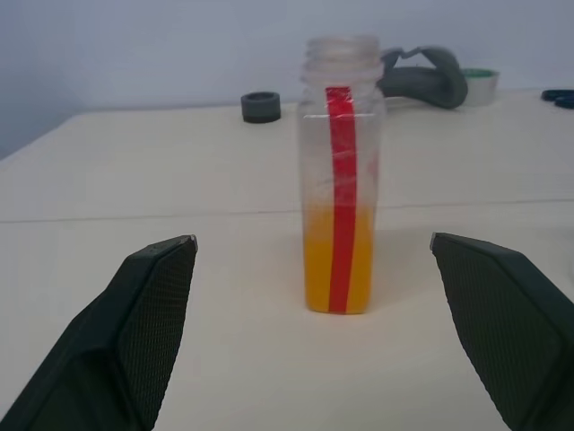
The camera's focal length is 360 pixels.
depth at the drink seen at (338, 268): 8.1 inches
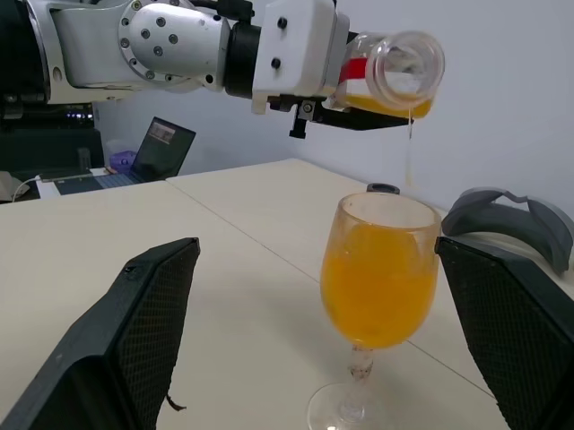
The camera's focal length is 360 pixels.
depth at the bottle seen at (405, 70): 7.2 inches
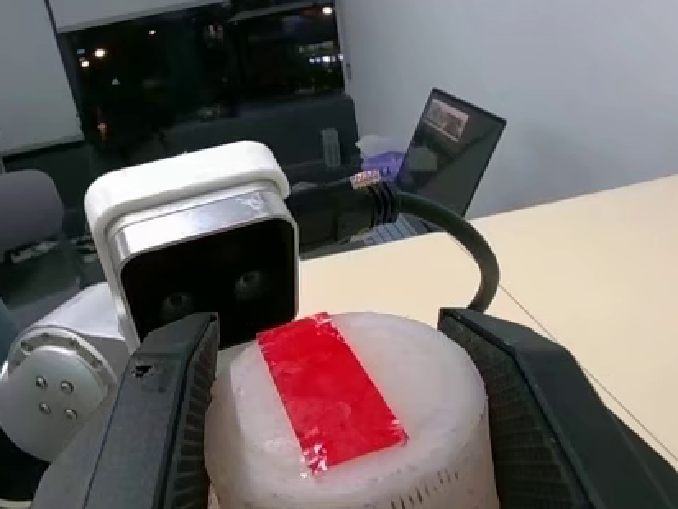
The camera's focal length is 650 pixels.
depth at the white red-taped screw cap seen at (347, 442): 3.0 inches
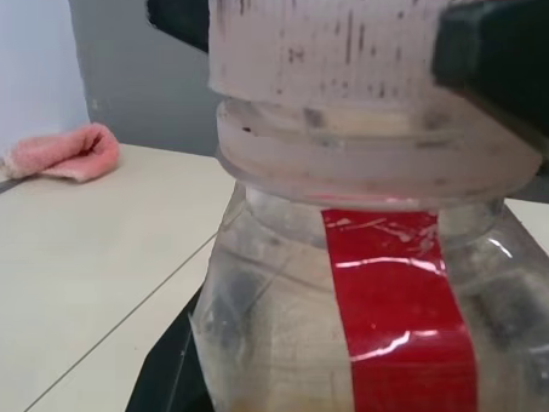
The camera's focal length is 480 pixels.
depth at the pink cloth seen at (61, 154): 24.3 inches
